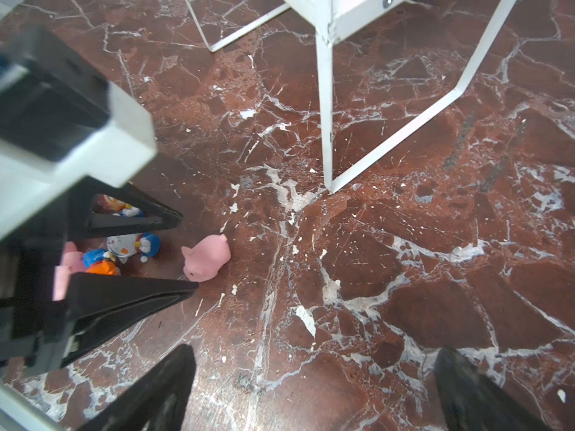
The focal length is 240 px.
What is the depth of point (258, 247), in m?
0.248
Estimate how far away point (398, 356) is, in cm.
20.4
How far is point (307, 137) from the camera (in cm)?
29.3
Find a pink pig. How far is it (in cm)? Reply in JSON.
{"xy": [206, 258], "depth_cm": 23.4}
